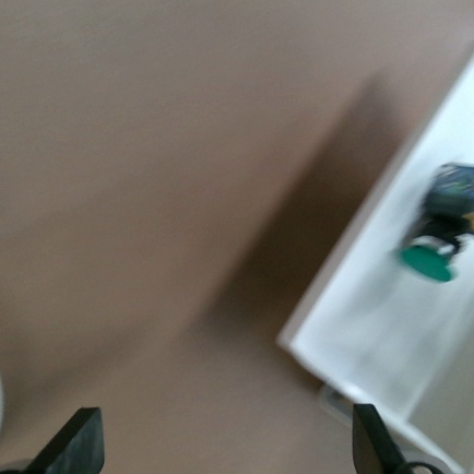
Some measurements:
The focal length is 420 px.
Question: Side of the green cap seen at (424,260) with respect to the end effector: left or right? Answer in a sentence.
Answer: The side of the gripper that the green cap seen at (424,260) is on is the right.

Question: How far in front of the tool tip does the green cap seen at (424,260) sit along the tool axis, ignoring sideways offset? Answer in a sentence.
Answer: The axial distance from the jaws to the green cap seen at (424,260) is 125 millimetres.

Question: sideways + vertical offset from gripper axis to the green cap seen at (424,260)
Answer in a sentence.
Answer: Move the gripper 123 millimetres to the right and 48 millimetres up.

